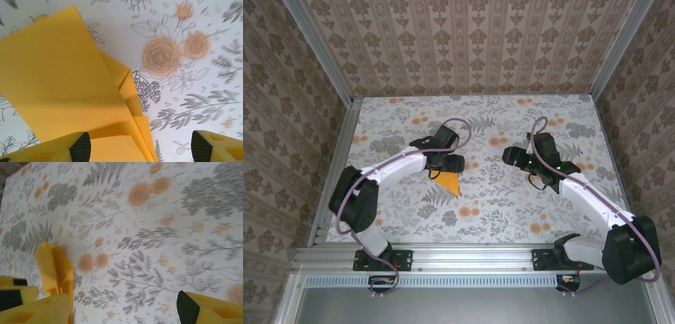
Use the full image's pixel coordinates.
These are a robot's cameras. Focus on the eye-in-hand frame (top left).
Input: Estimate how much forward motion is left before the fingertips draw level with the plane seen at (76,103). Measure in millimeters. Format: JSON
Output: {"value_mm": 43}
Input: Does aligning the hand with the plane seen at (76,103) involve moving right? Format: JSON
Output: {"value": false}
